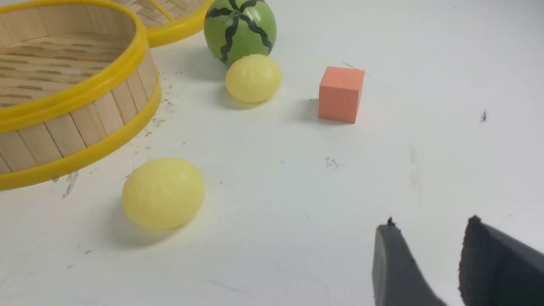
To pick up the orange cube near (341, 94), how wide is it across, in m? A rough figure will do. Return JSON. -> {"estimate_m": 0.04}
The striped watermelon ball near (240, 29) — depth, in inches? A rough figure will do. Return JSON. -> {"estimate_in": 14}
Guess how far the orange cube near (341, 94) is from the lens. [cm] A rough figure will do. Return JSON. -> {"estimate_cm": 33}
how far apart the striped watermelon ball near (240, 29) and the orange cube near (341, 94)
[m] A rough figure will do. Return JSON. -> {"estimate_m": 0.12}
